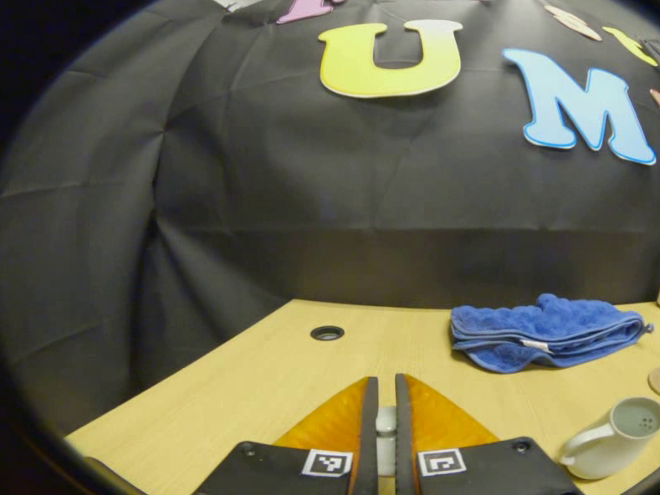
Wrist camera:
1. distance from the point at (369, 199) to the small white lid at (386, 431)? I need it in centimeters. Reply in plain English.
~45 centimeters
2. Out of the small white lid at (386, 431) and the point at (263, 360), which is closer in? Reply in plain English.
the small white lid at (386, 431)
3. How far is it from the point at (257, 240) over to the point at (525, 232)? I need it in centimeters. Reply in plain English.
Best guess: 54 centimeters.
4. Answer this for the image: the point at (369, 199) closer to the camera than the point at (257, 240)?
yes
